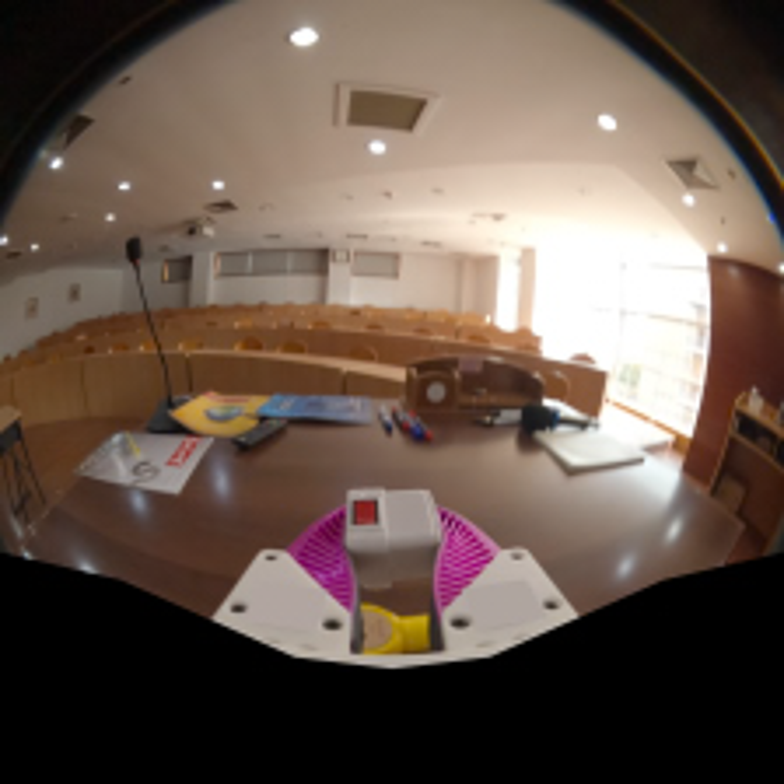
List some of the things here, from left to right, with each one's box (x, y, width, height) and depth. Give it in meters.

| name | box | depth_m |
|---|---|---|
| yellow book | [172, 392, 98, 46] | 0.680 |
| black remote control | [231, 416, 56, 32] | 0.632 |
| blue book | [259, 396, 115, 28] | 0.763 |
| wooden desk organizer | [406, 357, 136, 56] | 0.797 |
| black gooseneck microphone | [522, 402, 73, 32] | 0.706 |
| white notebook | [536, 430, 108, 42] | 0.585 |
| wooden chair | [542, 371, 28, 31] | 2.141 |

